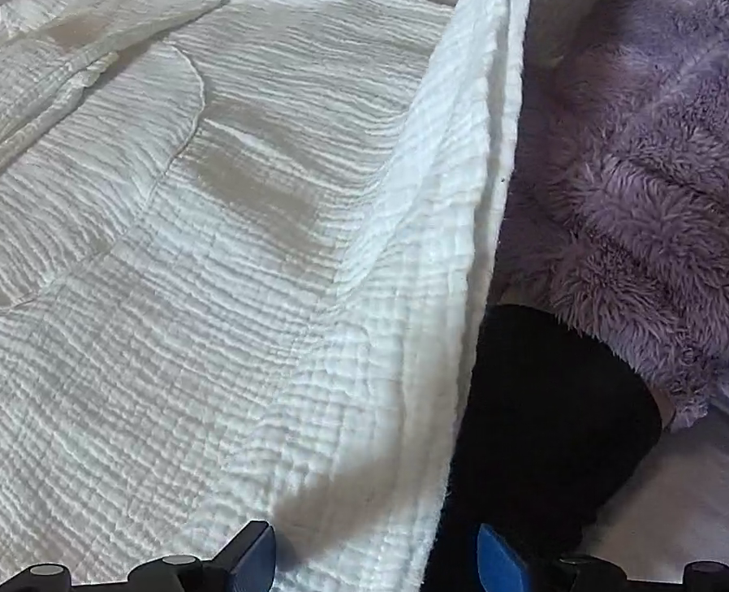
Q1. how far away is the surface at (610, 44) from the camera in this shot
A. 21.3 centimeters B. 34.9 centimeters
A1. A

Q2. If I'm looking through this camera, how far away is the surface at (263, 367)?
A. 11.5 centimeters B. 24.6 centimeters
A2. B

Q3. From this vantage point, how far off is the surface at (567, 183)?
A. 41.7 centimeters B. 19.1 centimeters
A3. B

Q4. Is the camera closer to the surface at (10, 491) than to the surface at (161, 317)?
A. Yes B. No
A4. A

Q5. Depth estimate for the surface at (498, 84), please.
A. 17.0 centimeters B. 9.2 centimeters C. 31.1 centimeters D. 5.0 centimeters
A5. A

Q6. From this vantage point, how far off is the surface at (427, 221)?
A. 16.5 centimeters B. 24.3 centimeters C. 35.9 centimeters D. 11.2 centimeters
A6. A

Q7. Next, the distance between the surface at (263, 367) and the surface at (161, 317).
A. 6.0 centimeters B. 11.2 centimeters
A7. A

